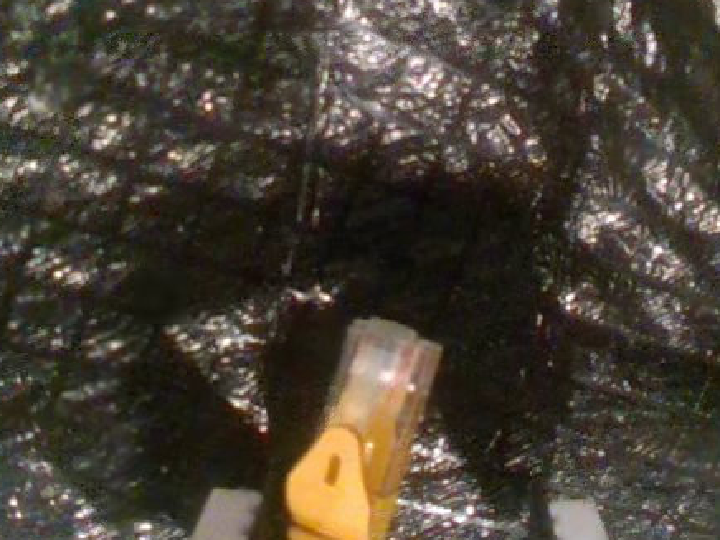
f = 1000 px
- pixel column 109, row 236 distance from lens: 5.0 in.
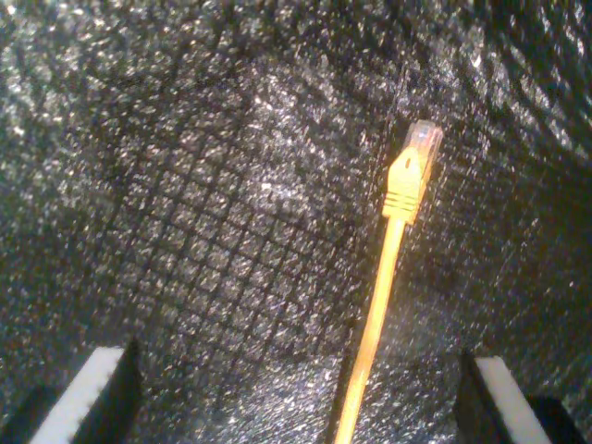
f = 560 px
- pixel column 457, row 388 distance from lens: 9.0 in.
